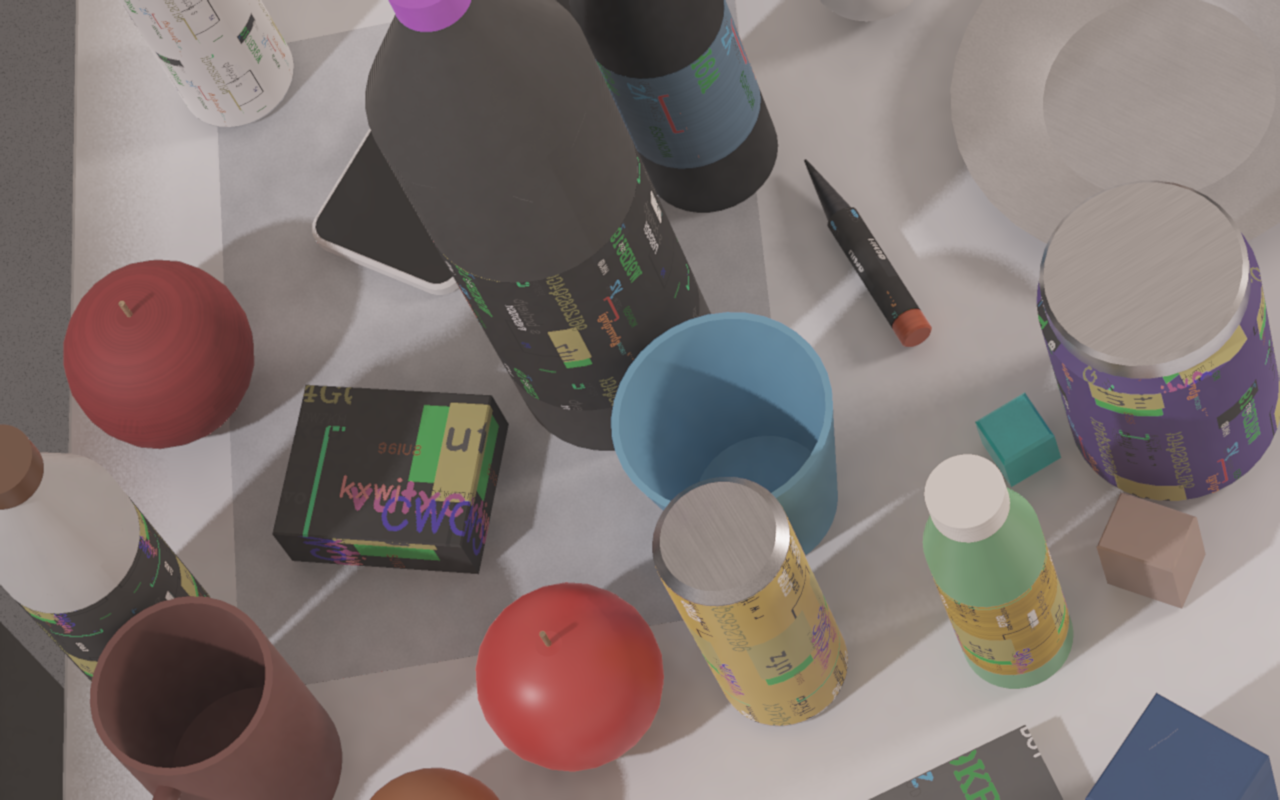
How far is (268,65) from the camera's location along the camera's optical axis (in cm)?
173.8

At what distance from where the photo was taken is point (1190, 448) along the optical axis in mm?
1533

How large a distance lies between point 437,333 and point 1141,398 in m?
0.345

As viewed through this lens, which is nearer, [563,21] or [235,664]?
[563,21]

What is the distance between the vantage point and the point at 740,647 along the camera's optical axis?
1.499 meters

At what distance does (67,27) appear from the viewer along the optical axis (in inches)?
116.98

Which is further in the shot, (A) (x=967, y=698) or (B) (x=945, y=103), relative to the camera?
(B) (x=945, y=103)

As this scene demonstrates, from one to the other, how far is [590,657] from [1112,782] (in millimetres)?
210

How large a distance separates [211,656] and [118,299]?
0.161 meters

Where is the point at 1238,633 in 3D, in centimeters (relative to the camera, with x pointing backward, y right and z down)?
(-155.1, 23.7, 9.3)

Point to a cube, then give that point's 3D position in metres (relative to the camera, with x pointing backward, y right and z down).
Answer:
(1018, 439), at (-1.583, 0.153, 0.016)

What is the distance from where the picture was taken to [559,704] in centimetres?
153.4

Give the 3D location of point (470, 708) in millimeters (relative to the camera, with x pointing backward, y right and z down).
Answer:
(-1612, -70, 127)

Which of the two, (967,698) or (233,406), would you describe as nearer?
(967,698)

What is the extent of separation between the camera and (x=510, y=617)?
1.555 m

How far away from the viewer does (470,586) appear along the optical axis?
1636mm

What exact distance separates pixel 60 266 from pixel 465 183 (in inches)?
58.15

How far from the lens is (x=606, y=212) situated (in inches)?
59.07

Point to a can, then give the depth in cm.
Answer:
[750,600], 146.4 cm
